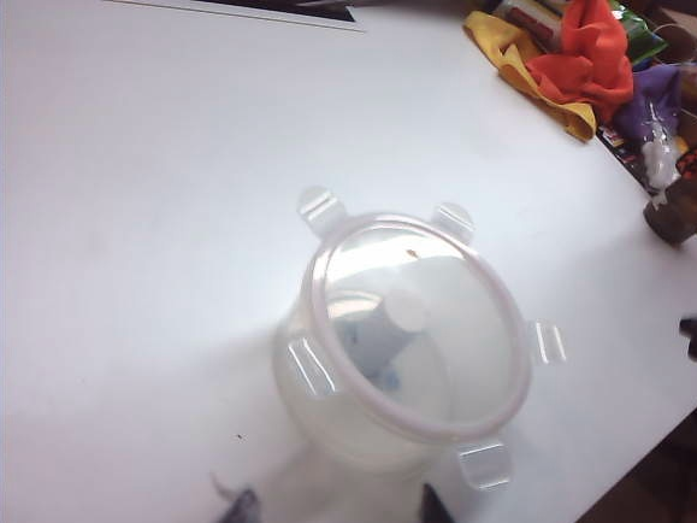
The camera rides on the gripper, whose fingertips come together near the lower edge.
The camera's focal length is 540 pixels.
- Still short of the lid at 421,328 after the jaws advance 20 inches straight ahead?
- no
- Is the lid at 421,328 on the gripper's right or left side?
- right
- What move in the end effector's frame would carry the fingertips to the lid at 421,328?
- right 1.0 inches, down 4.3 inches, forward 8.9 inches
